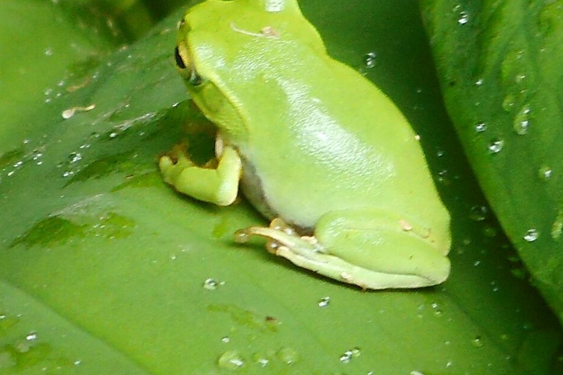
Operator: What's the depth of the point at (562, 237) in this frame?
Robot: 0.096 metres
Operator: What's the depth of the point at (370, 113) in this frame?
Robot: 0.109 metres
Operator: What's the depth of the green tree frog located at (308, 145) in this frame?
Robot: 0.108 metres
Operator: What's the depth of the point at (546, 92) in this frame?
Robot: 0.099 metres
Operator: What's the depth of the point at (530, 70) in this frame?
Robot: 0.100 metres
